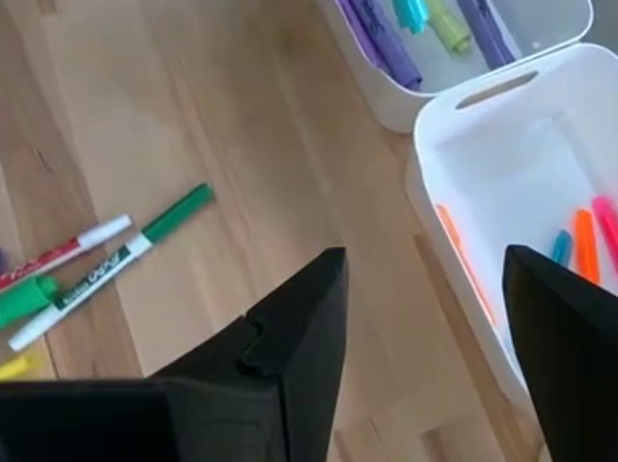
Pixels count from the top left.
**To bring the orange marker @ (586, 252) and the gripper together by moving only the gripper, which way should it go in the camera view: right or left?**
Right

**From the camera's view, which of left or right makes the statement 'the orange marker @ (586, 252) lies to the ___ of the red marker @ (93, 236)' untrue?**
Left

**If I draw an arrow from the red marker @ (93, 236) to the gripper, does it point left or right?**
Right

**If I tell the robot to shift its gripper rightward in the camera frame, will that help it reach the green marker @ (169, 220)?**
No

